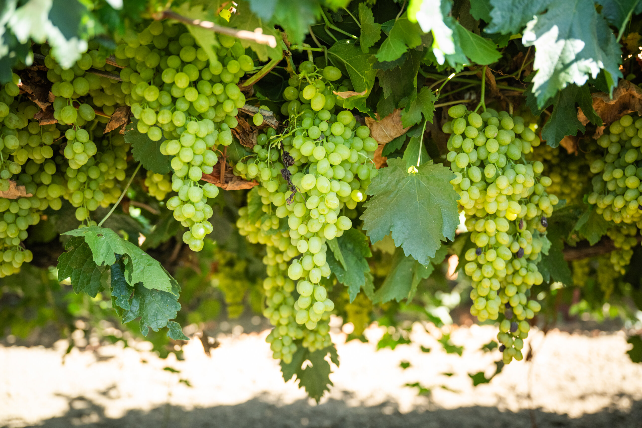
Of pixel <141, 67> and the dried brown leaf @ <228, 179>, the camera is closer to pixel <141, 67>.
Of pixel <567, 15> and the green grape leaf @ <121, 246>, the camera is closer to pixel <567, 15>.
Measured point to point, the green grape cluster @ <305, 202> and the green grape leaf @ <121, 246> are 219 mm apart.
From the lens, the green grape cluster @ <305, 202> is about 649 mm away.
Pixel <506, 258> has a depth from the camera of 732 mm.
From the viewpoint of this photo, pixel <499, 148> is 712 mm away.
